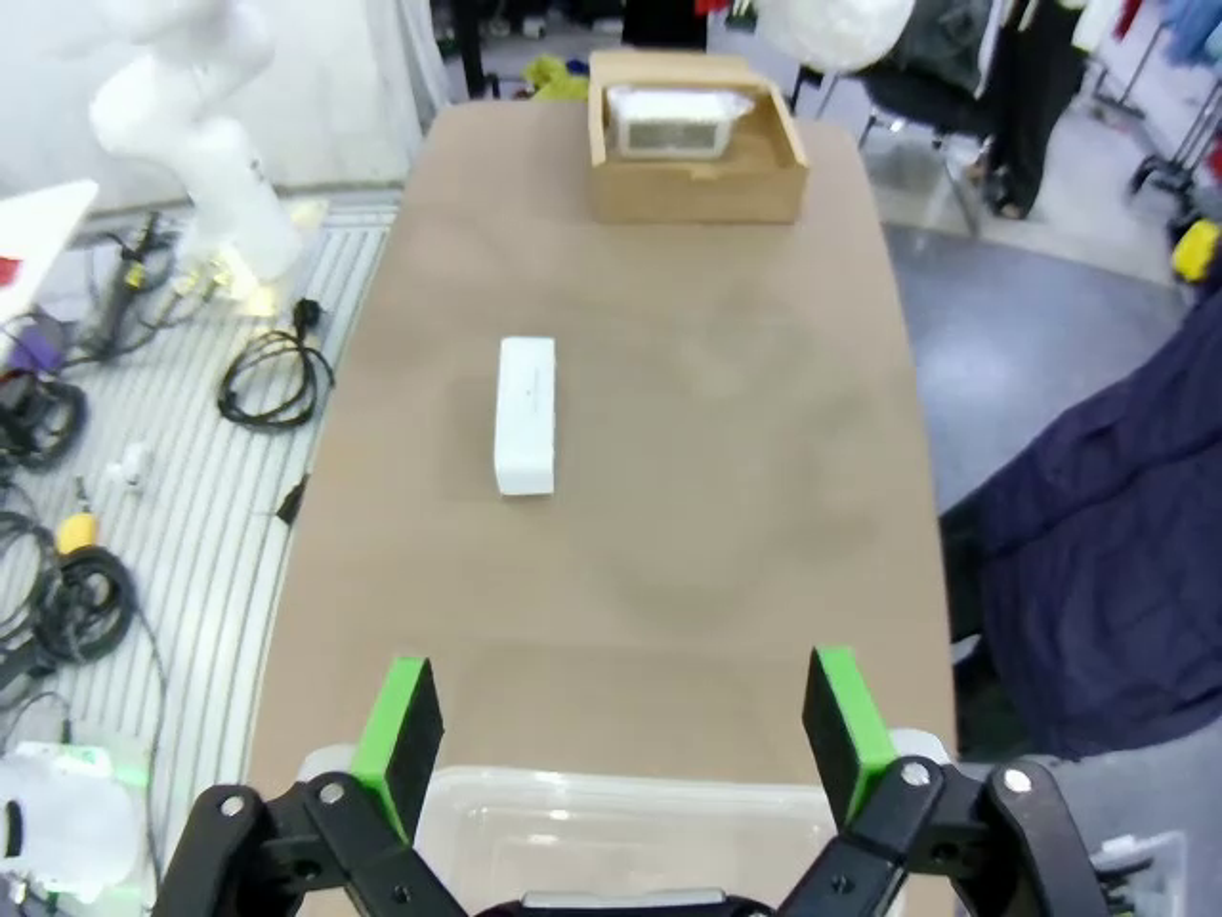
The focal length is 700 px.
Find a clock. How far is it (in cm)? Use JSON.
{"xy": [526, 409], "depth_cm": 57.4}
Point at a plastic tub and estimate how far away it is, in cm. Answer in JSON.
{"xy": [631, 824], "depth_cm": 49.0}
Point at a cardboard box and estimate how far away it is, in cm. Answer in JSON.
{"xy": [697, 172], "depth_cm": 71.1}
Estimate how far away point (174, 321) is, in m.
0.84
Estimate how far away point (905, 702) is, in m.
0.53
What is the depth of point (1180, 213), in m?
2.31
